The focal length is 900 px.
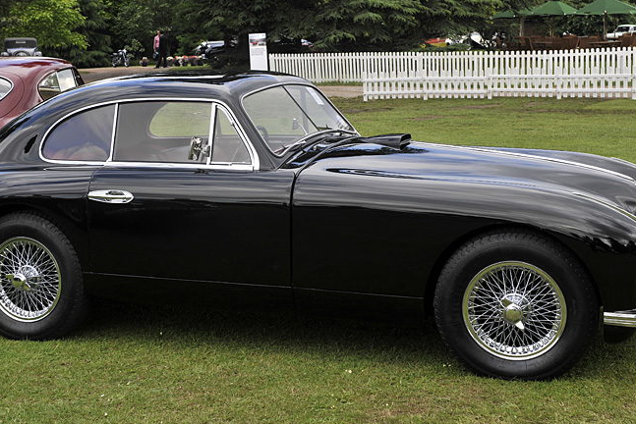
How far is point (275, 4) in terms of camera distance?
108ft

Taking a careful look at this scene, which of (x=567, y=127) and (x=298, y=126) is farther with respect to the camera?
(x=567, y=127)

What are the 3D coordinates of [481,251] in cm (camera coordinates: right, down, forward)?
(79, 19, 444)

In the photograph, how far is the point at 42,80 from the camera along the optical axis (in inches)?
421

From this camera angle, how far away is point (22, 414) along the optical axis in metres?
4.23

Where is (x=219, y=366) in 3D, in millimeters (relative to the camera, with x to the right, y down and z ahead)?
(-527, 827, 4858)

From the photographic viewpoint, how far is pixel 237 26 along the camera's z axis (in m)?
32.9

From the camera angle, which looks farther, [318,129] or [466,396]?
[318,129]

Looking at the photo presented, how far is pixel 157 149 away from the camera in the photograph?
5300 mm

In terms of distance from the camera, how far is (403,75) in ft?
81.8

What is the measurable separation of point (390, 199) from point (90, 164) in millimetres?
1842

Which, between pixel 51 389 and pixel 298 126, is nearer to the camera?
pixel 51 389

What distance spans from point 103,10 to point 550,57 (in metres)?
48.5

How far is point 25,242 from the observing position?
5267mm

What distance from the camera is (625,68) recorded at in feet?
71.2

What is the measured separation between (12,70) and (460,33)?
24.9m

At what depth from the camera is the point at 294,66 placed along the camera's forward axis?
29158mm

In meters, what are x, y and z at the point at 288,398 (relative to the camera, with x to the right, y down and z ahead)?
(-0.14, 0.90, 4.40)

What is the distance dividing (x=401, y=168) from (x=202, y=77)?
1.46 metres

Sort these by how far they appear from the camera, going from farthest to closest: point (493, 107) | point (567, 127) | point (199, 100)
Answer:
1. point (493, 107)
2. point (567, 127)
3. point (199, 100)

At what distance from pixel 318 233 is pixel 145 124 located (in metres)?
1.36

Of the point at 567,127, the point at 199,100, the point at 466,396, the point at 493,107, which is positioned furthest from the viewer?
the point at 493,107

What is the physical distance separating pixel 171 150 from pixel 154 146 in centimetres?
12
